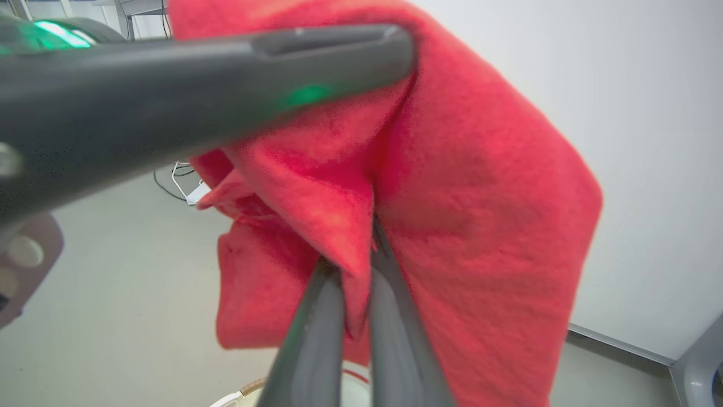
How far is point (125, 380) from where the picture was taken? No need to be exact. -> 0.52 metres
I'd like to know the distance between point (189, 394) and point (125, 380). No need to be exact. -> 0.14 metres
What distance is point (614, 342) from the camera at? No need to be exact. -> 0.52 metres
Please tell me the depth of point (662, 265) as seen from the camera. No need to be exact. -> 0.41 metres
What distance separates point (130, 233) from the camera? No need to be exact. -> 0.91 metres
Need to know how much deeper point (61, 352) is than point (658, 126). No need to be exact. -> 0.22 metres
